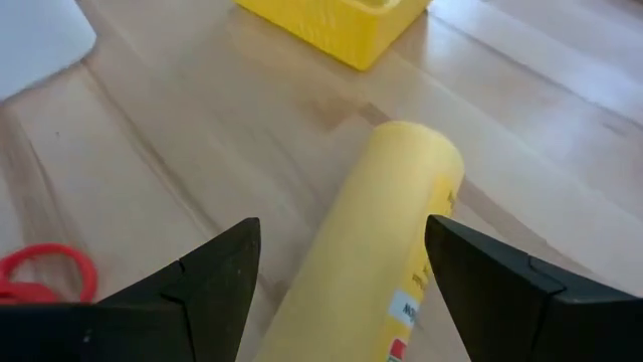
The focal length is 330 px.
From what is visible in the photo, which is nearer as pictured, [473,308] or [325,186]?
[473,308]

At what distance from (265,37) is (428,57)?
11.6cm

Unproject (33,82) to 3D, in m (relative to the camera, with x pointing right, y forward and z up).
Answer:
(-0.192, 0.217, 0.064)

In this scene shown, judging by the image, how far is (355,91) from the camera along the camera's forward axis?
0.212 metres

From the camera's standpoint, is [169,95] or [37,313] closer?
[37,313]

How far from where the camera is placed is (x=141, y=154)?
0.648 ft

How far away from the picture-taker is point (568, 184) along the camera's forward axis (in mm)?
178

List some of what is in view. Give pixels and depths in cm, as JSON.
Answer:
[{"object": "yellow paint bottle", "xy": [377, 241], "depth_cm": 12.2}, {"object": "wooden table", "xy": [201, 151], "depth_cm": 19.7}]

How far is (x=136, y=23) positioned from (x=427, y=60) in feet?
0.724

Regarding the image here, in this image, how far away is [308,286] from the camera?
123 mm

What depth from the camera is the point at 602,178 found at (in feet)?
0.585

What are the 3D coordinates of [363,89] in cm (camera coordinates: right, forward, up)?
(2.8, 21.2, 5.7)

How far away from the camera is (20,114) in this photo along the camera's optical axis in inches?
8.48

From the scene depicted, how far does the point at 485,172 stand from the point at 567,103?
0.077 m

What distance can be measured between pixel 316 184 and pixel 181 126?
3.75 inches

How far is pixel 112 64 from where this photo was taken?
23.2cm

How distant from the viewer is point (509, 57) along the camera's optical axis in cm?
22.0

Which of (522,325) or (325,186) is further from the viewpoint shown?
(325,186)
